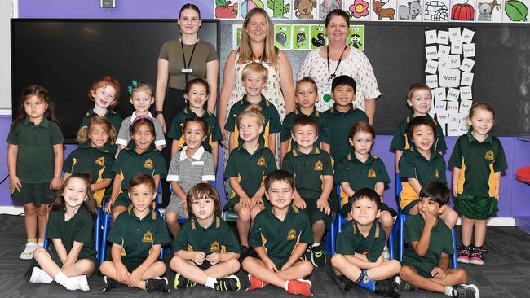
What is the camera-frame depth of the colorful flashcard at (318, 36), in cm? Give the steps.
Edges: (316, 24), (316, 48)
Physical span across the line of sight ≈ 20.3 cm
Span in pixels = 48 − 24 = 24 px
Focal length ≈ 580 px
Distance = focal length × physical span ÷ span in pixels = 580 × 20.3 ÷ 24 = 490.6 cm
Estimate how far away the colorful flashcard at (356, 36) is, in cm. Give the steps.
Edges: (360, 25), (361, 50)
Physical span across the line of sight ≈ 21.7 cm
Span in pixels = √((361 − 360)² + (50 − 25)²) = 25 px
Distance = focal length × physical span ÷ span in pixels = 580 × 21.7 ÷ 25 = 503.4 cm
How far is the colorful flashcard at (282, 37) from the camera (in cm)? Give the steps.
Edges: (283, 24), (283, 50)
Physical span across the line of sight ≈ 21.7 cm
Span in pixels = 50 − 24 = 26 px
Distance = focal length × physical span ÷ span in pixels = 580 × 21.7 ÷ 26 = 484.1 cm
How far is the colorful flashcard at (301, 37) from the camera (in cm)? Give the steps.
Edges: (301, 24), (301, 50)
Physical span across the line of sight ≈ 21.7 cm
Span in pixels = 50 − 24 = 26 px
Distance = focal length × physical span ÷ span in pixels = 580 × 21.7 ÷ 26 = 484.1 cm
